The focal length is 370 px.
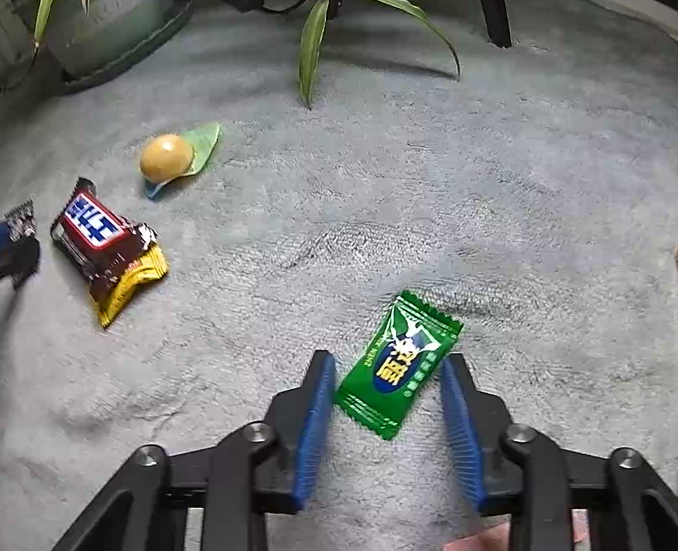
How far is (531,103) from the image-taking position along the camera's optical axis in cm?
16.6

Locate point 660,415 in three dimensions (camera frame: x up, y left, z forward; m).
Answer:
(-0.058, -0.126, 0.098)

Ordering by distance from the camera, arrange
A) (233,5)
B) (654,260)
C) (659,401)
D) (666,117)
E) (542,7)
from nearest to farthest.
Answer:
(659,401) → (654,260) → (666,117) → (542,7) → (233,5)

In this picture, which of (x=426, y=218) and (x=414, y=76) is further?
(x=414, y=76)

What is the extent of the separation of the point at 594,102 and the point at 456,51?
9.1 cm

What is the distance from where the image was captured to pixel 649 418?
99 mm

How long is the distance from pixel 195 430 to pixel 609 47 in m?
0.354

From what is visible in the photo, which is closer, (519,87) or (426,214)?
(426,214)

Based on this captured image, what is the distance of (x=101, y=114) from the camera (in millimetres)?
221

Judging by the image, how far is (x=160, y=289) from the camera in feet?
0.499

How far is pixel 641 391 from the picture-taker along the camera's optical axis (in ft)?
0.341

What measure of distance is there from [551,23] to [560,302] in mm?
230

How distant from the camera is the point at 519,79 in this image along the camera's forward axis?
0.573 ft

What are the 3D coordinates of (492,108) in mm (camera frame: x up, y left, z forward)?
(88, -78, 167)

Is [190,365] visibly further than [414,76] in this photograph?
No

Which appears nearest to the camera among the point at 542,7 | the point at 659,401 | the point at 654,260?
the point at 659,401

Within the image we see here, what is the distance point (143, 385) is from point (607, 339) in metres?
0.189

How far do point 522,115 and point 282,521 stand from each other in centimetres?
21.4

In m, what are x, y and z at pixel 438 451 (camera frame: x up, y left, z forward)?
(-0.060, -0.032, 0.112)

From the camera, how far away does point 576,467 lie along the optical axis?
0.062m

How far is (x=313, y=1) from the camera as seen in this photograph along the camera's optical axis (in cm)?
23.7

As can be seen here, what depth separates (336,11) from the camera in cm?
21.9

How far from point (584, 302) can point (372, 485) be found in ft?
0.348
